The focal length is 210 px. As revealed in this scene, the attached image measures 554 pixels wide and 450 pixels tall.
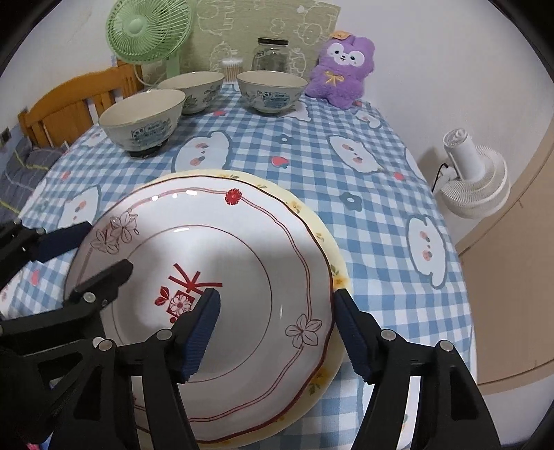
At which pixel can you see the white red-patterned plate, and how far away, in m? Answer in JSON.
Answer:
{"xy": [221, 277], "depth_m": 0.143}

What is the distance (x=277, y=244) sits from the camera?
0.146 metres

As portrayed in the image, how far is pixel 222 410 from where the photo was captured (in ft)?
0.263

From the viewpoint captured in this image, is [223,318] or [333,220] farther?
[333,220]

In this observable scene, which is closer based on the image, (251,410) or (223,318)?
(251,410)

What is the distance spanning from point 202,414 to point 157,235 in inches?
5.11

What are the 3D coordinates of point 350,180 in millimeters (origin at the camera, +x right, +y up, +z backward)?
(97, 75, -259)

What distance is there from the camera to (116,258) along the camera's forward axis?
0.126 m

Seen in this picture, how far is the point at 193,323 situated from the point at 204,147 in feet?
0.826

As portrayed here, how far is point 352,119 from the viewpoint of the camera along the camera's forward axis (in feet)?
1.243

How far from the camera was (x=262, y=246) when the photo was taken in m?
0.151

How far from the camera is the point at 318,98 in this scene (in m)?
0.432

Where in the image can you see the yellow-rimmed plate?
(337, 277)

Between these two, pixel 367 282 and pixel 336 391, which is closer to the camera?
pixel 336 391

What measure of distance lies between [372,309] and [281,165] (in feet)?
0.640

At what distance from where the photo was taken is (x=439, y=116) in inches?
18.31

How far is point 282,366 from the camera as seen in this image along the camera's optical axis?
97 mm

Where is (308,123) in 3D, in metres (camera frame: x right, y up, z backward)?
(0.060, 0.207, -0.344)

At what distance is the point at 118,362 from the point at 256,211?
128 mm
